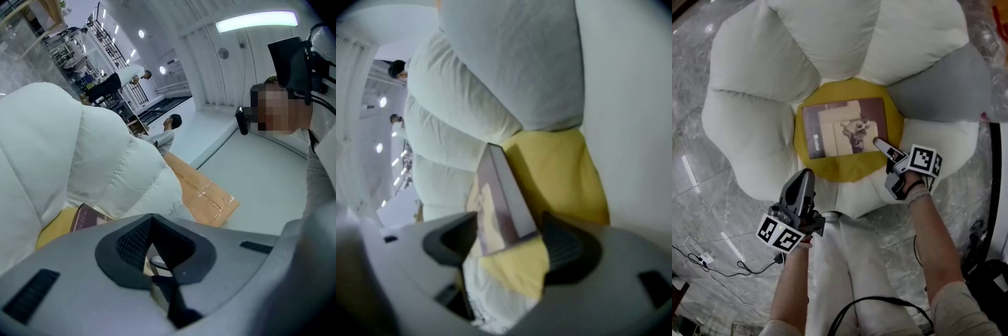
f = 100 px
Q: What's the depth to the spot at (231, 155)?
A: approximately 153 centimeters
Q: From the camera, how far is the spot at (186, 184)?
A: approximately 122 centimeters
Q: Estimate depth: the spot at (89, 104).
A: approximately 123 centimeters
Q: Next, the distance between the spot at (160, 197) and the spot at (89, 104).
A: approximately 204 centimeters
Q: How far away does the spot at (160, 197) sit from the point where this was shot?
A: approximately 42 centimeters
